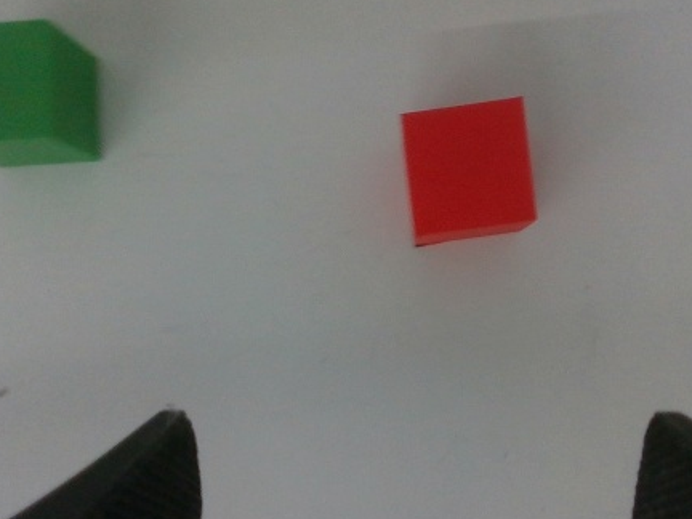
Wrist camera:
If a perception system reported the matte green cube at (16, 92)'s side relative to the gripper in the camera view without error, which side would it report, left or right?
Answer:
left
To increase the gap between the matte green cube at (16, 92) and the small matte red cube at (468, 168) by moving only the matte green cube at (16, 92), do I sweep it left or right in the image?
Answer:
left
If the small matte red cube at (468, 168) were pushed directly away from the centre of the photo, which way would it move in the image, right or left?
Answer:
right
